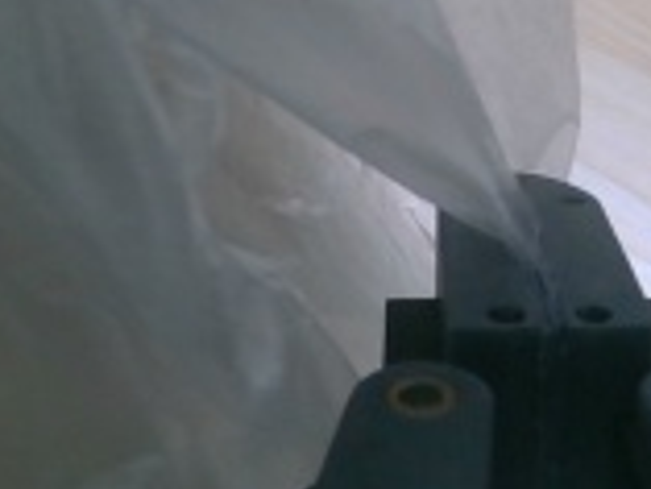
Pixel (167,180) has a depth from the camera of 0.232 m.
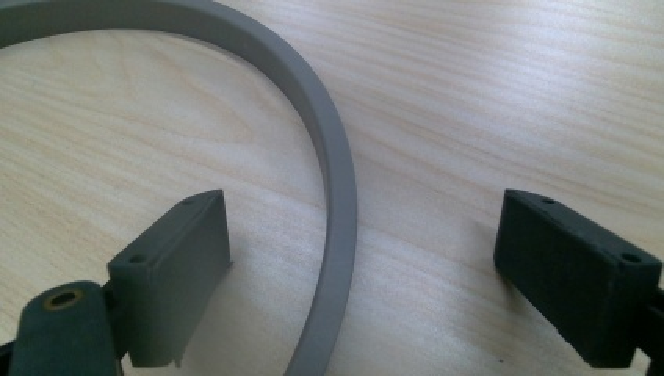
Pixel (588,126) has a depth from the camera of 0.125 m.
